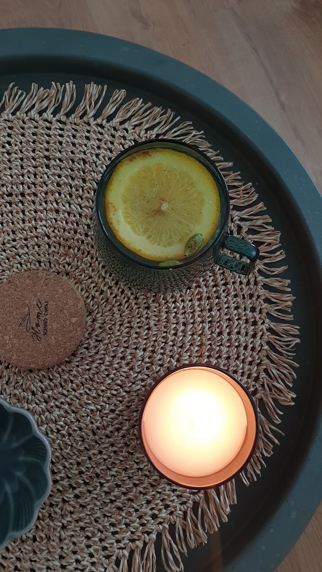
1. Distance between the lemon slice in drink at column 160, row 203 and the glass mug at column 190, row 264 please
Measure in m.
0.042
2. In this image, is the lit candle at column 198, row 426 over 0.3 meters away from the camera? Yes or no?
Yes.
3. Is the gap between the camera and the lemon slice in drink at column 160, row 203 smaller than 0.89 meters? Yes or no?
Yes.
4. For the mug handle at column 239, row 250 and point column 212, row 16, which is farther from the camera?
point column 212, row 16
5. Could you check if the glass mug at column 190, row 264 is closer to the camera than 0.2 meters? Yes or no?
No.
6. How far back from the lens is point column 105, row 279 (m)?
0.521
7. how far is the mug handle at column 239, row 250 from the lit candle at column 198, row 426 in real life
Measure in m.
0.131
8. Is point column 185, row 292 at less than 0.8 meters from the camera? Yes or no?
Yes.
